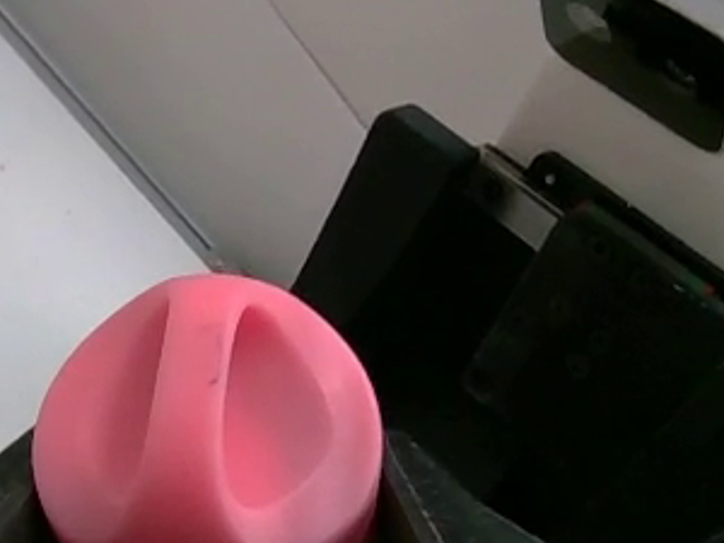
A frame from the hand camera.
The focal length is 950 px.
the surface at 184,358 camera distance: 112 millimeters
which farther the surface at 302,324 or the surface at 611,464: the surface at 611,464
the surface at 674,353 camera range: 179 millimeters
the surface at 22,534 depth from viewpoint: 98 millimeters
